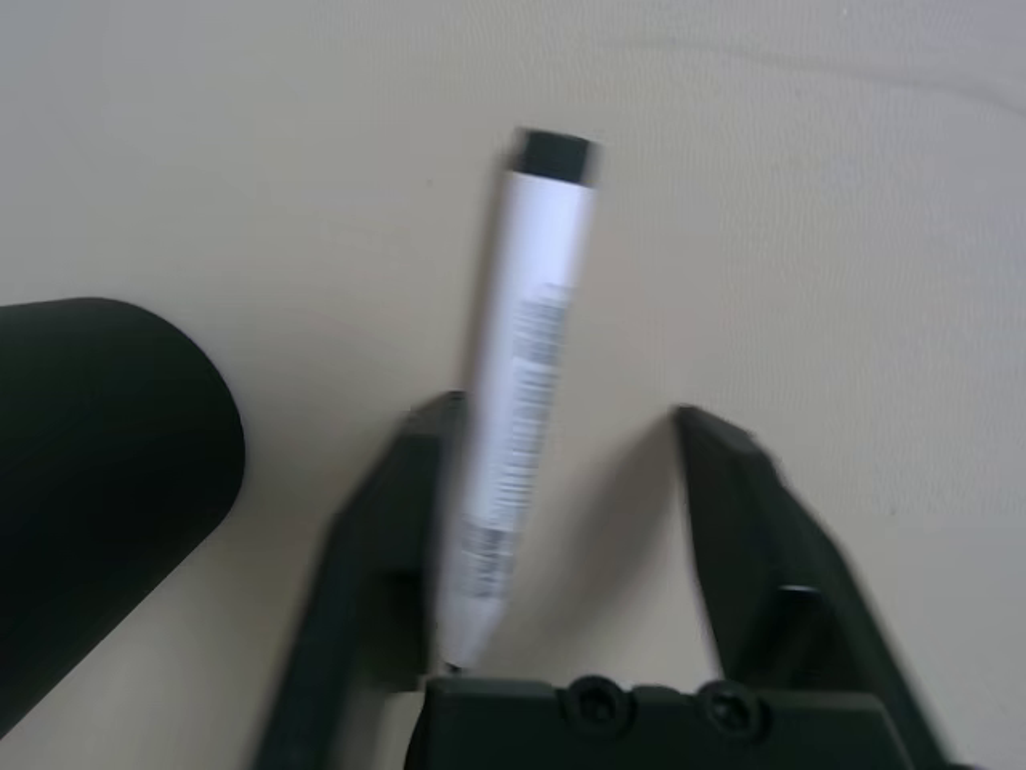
Can you estimate how wide the white marker actually is? 16 mm
Straight-line distance, the white marker at <547, 201> to the black cap at <553, 156>? 8 mm
Depth estimate for the black cap, please. 108 mm
How long is the black cap, measured along its longest visible side? 11 mm
